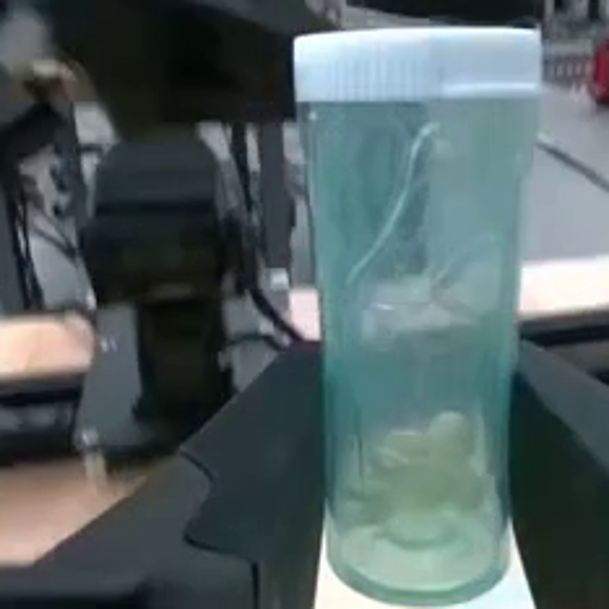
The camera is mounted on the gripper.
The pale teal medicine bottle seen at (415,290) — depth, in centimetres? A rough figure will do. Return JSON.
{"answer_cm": 9}
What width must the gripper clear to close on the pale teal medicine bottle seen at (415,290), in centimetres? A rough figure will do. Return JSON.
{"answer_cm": 2}
